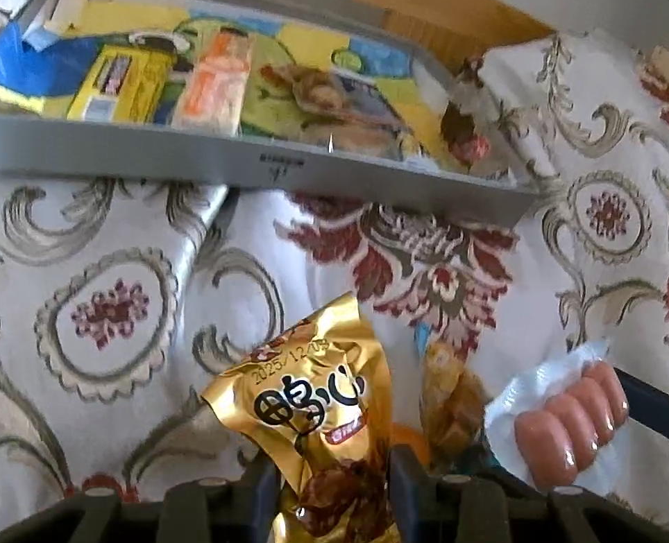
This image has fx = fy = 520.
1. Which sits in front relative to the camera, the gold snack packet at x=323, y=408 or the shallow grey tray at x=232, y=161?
The gold snack packet
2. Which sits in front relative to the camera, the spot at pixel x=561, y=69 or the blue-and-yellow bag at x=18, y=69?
The blue-and-yellow bag at x=18, y=69
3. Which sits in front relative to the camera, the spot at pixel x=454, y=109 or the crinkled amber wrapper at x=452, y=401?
The crinkled amber wrapper at x=452, y=401
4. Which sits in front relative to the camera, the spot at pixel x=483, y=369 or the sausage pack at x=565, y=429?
The sausage pack at x=565, y=429
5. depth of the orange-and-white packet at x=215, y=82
~28.3 cm
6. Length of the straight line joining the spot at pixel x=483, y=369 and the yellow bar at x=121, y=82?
~27.6 cm
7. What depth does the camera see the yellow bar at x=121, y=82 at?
~28.6 cm
